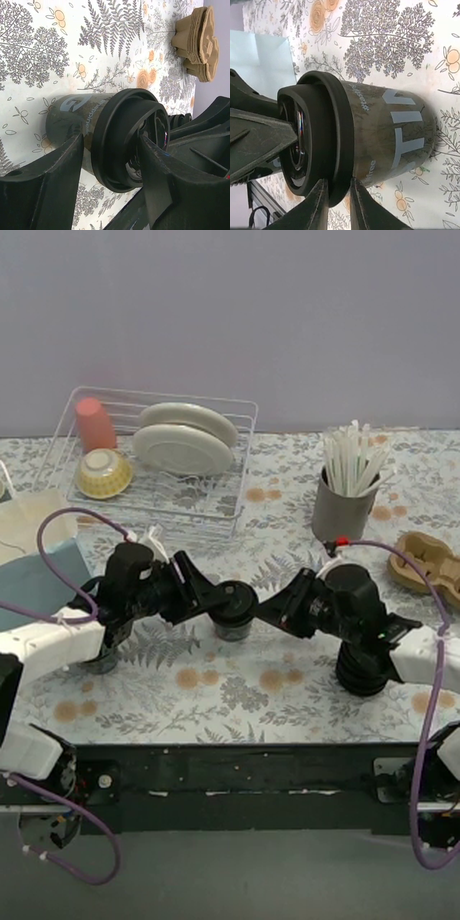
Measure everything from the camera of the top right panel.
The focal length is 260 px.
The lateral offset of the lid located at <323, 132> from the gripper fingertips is 0.9 cm left.
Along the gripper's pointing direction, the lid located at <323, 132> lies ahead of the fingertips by 1.8 cm.
